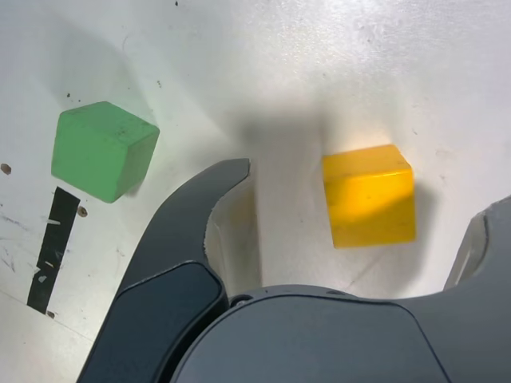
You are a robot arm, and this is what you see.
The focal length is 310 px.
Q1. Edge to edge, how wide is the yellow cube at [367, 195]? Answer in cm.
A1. 4.0cm

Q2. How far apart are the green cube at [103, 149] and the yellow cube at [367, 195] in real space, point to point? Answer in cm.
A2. 13.8cm

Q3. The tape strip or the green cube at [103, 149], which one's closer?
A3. the green cube

